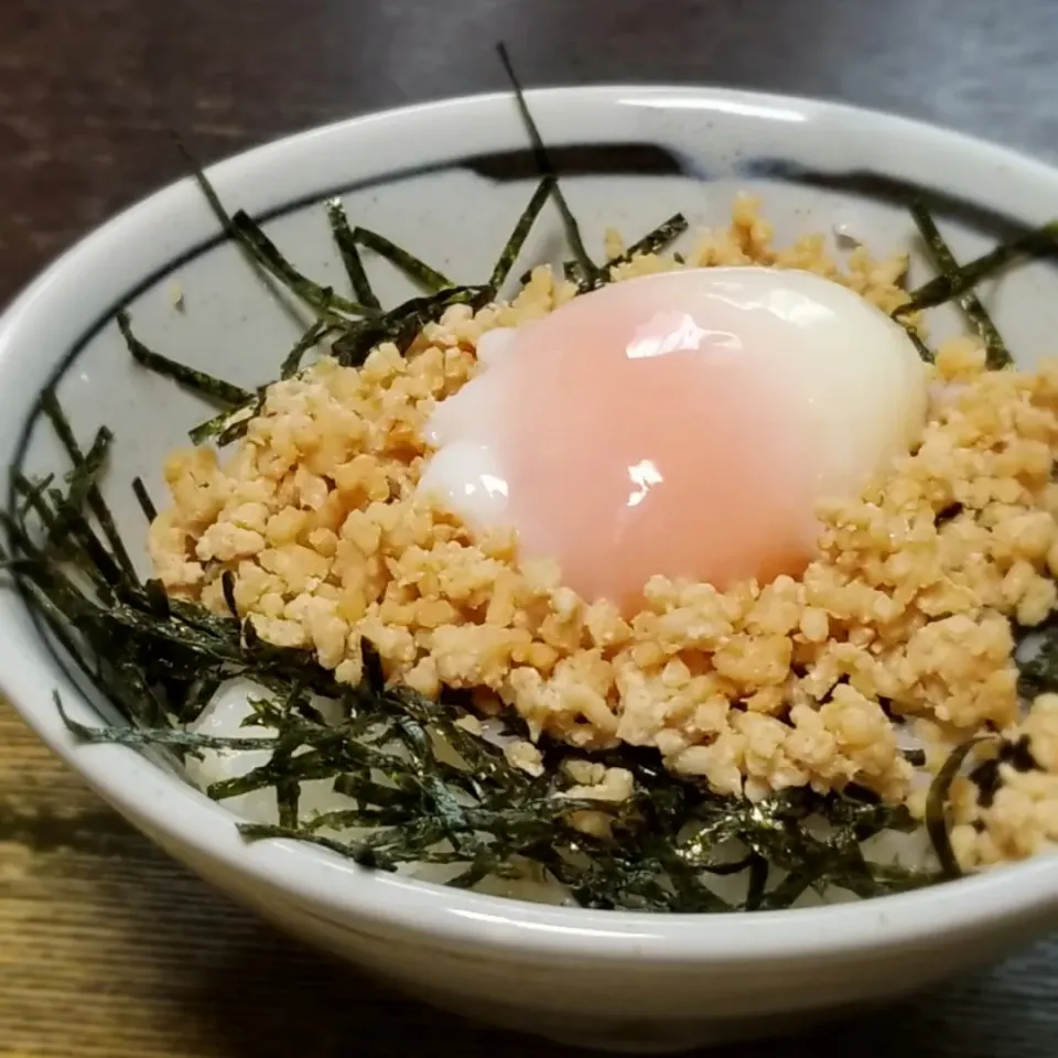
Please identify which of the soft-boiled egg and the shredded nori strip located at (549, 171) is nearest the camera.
soft-boiled egg
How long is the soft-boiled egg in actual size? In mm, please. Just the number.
55
